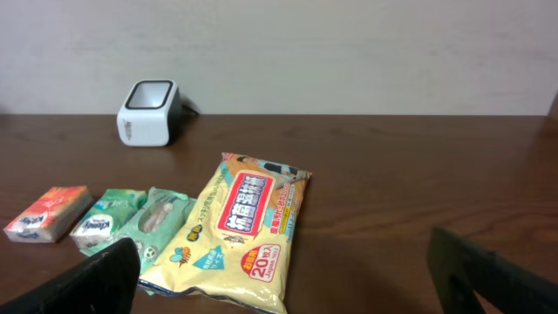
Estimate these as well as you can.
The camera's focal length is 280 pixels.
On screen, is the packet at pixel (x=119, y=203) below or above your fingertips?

above

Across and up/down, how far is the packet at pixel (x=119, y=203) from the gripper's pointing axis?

179 mm left, then 110 mm down

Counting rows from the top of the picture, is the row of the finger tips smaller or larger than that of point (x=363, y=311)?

smaller

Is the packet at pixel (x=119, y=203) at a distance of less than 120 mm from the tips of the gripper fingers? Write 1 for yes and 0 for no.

0

